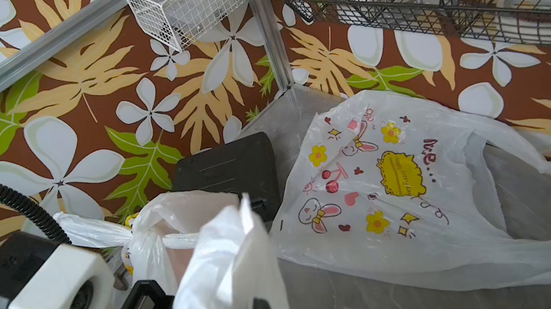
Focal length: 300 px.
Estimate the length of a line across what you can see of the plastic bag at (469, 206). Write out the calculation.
True size: about 25.7 cm
Opposite edges: (451, 289), (489, 118)
Size in pixels = sqrt((489 - 451)^2 + (289 - 118)^2) = 175 px
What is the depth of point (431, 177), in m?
0.51
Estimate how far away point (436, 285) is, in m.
0.41
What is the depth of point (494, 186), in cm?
45.7
